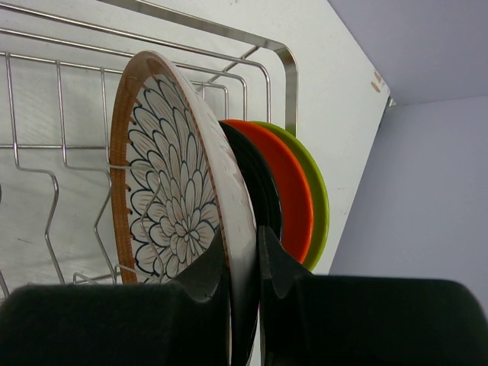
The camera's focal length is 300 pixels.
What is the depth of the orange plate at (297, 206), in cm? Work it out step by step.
Physical size ≈ 9.5 cm
Opposite edges: (252, 123), (310, 243)
Size in pixels = √((310 − 252)² + (243 − 123)²) = 133 px
Distance from the camera = focal length × physical size / size in pixels = 300 × 9.5 / 133 = 21.4 cm
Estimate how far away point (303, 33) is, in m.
0.401
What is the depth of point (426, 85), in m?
0.503
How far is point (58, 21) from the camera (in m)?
0.219
